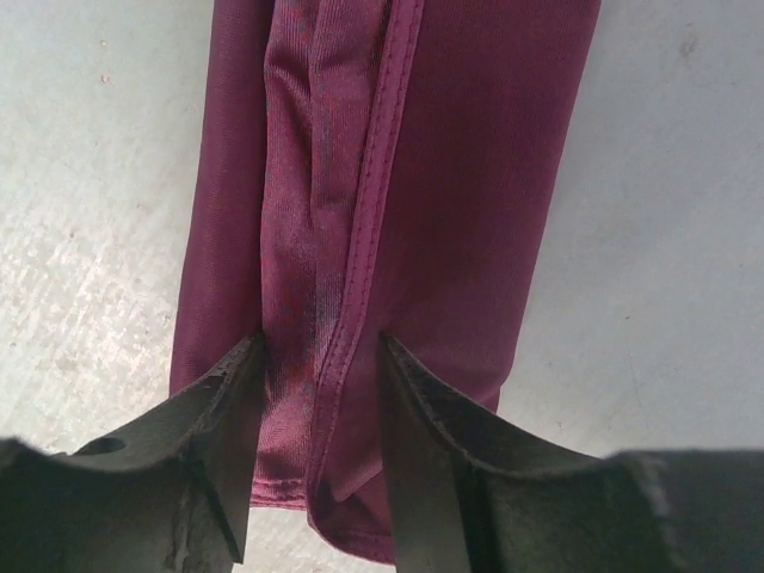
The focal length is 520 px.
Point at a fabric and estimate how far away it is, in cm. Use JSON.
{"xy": [388, 106], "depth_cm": 11.1}
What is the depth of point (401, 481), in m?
0.100
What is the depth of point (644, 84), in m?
0.137
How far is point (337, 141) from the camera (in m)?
0.113
